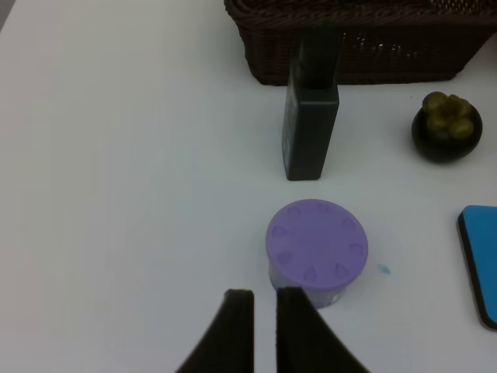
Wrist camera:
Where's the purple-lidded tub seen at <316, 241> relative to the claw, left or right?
Right, no doubt.
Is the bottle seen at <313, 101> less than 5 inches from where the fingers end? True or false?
false
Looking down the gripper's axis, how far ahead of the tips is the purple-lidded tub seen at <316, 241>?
Around 8.1 inches to go.
